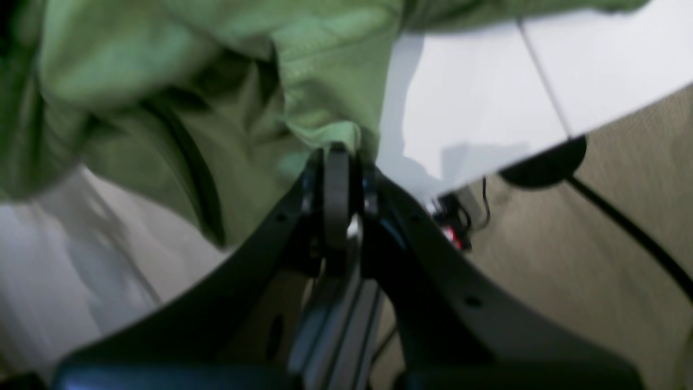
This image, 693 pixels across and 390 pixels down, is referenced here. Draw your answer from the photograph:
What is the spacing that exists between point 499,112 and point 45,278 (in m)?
0.47

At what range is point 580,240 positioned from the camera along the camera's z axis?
0.90 meters

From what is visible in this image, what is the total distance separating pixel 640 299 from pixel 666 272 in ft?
0.36

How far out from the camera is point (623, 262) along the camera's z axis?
892 millimetres

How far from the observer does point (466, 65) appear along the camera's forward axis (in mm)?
153

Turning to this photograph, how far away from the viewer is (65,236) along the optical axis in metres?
0.29

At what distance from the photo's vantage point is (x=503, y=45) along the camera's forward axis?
145 millimetres

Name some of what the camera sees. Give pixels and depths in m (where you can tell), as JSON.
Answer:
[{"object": "black cable", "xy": [622, 221]}, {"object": "table", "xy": [476, 98], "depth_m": 0.157}, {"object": "t-shirt", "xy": [324, 80]}]

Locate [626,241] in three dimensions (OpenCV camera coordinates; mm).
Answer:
(830, 138, 872)

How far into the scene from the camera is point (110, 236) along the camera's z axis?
27.6 cm

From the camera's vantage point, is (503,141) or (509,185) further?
(509,185)

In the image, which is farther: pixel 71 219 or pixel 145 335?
pixel 71 219

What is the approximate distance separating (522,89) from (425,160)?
0.195ft

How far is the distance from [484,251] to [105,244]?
3.222 feet

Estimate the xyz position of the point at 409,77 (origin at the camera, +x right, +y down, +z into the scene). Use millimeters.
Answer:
(34, -64, 162)

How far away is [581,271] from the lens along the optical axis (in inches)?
36.57

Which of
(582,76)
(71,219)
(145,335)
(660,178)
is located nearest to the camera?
(145,335)

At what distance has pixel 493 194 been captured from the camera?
90.7 cm
